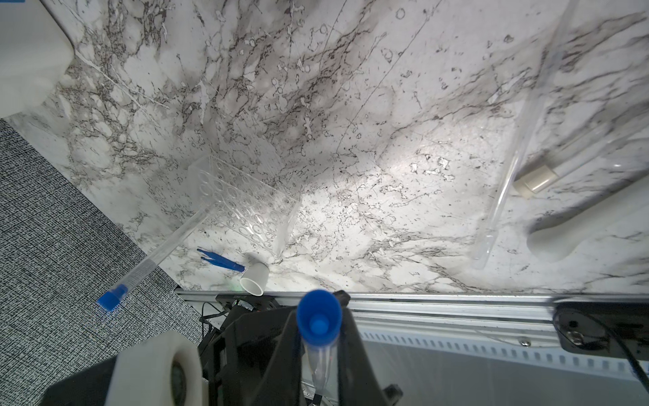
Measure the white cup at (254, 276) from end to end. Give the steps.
Physical span ≈ 5.3 cm
Endpoints: (249, 292), (259, 262)
Span in the image = √((259 − 249)² + (292 − 262)²) = 32 px
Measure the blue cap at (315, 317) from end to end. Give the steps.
Physical span ≈ 1.5 cm
Endpoints: (296, 317), (341, 317)
Span in the image = 341 − 296 = 45 px
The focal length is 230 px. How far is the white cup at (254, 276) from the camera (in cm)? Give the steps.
Depth = focal length × physical span ÷ span in the image = 230 × 5.3 ÷ 32 = 38.1 cm
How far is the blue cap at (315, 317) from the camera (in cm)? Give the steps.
Depth = focal length × physical span ÷ span in the image = 230 × 1.5 ÷ 45 = 7.7 cm
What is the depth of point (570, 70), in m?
0.134
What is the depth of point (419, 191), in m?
0.212
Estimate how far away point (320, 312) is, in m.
0.076
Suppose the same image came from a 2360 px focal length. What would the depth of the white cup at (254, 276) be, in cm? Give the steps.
Depth = focal length × physical span ÷ span in the image = 2360 × 5.3 ÷ 32 = 390.9 cm
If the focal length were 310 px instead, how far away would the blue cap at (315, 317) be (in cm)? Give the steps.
Depth = focal length × physical span ÷ span in the image = 310 × 1.5 ÷ 45 = 10.3 cm
